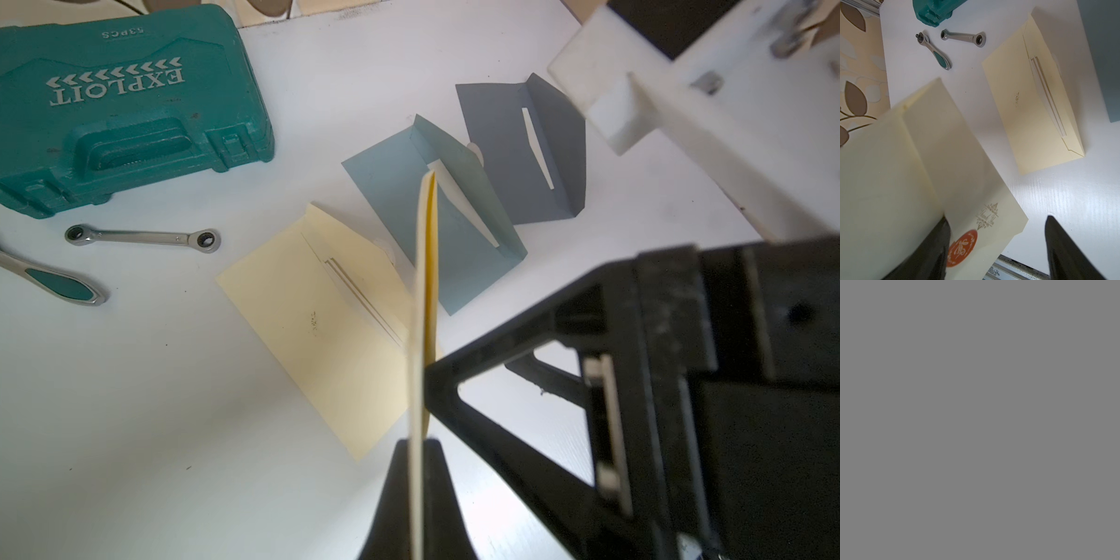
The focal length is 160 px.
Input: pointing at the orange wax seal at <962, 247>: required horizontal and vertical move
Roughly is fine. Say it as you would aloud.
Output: Left two centimetres, down two centimetres.
